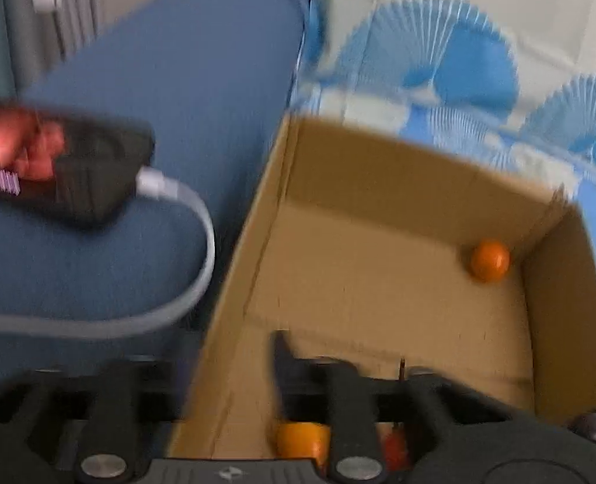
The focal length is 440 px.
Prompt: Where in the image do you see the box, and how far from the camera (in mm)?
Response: [561, 312], 331mm

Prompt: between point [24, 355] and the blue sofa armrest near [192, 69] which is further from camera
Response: Looks like the blue sofa armrest near [192, 69].

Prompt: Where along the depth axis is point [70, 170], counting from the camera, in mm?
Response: 209mm, roughly.

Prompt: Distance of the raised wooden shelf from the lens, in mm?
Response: I don't see any raised wooden shelf in this image.

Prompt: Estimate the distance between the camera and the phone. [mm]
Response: 208mm, roughly.

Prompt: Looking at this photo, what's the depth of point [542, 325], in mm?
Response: Close to 353mm.

